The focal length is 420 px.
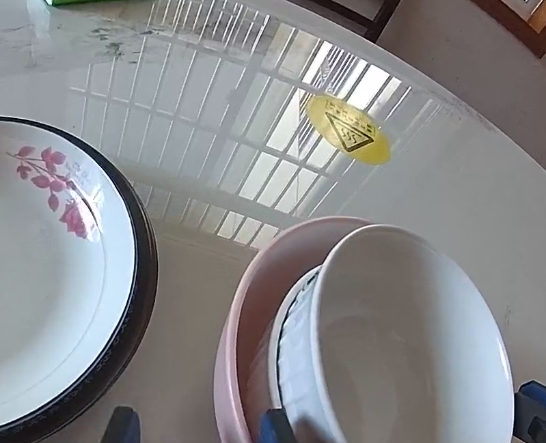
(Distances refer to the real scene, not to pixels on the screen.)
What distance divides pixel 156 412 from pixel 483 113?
57.53 inches

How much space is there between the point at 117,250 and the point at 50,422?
3.32 inches

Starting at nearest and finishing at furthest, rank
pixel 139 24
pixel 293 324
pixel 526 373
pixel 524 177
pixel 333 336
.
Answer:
1. pixel 293 324
2. pixel 333 336
3. pixel 526 373
4. pixel 139 24
5. pixel 524 177

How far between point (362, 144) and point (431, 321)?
25.8 centimetres

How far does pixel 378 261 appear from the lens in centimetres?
16.9

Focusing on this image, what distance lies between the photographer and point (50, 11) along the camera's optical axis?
361 millimetres

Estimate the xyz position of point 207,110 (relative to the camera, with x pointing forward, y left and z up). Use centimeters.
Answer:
(33.5, 5.1, 9.3)

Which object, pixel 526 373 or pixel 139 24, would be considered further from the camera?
pixel 139 24

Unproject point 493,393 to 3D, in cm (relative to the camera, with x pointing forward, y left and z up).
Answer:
(15.9, -10.3, -7.0)

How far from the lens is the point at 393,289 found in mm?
176

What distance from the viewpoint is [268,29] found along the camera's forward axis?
1.654 ft

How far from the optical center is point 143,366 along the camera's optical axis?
18.7cm

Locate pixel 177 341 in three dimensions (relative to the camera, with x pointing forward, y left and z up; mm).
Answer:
(202, 48, -61)

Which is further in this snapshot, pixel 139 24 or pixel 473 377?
pixel 139 24

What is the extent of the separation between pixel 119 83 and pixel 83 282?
0.200 meters

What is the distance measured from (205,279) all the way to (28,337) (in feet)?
0.340

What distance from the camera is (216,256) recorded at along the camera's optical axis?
9.67 inches

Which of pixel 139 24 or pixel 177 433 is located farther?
pixel 139 24

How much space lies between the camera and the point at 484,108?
1.288m

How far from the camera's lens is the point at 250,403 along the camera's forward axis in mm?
132

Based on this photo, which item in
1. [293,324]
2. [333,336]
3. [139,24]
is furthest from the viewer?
[139,24]

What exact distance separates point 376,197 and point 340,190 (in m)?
0.040

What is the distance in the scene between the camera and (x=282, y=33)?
1.692 feet
